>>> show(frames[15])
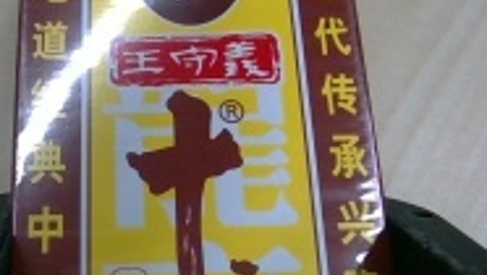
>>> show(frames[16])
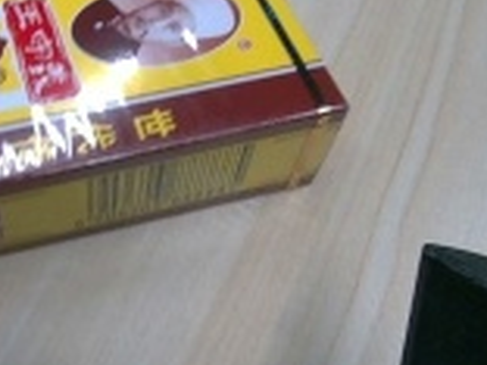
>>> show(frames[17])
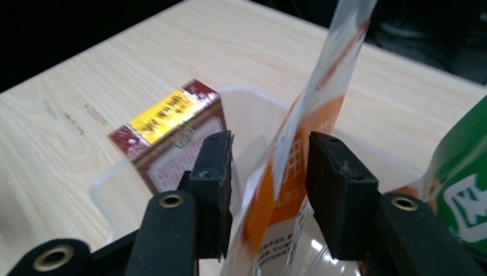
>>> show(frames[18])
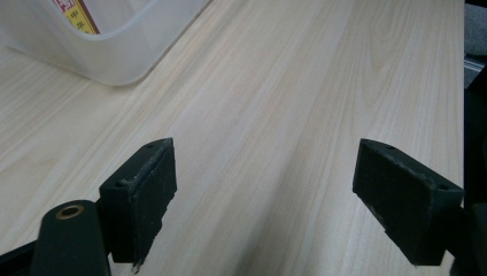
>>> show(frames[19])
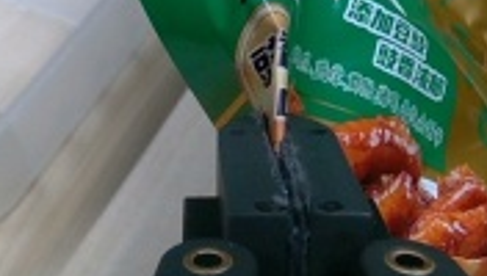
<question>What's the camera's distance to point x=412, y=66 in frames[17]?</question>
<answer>0.352 m</answer>
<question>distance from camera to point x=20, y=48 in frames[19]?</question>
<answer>0.267 m</answer>
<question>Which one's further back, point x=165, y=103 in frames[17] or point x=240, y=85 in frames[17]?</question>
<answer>Point x=240, y=85 in frames[17]</answer>
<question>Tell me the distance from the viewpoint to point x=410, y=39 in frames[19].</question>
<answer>0.151 m</answer>
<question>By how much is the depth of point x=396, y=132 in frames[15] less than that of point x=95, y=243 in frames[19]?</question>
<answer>0.084 m</answer>
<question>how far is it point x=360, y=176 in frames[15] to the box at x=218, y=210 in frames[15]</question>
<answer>0.021 m</answer>
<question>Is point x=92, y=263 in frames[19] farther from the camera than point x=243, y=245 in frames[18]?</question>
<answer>Yes</answer>
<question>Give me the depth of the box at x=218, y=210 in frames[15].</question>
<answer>0.079 m</answer>
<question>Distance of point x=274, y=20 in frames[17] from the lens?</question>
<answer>0.449 m</answer>
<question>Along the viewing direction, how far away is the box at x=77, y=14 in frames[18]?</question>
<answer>0.154 m</answer>
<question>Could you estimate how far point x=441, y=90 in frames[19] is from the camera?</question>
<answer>0.159 m</answer>
